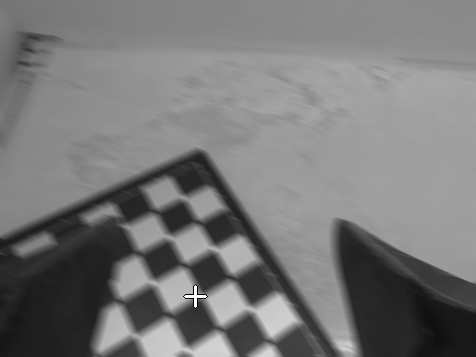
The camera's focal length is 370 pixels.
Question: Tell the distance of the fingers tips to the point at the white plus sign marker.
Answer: 24.6 cm.

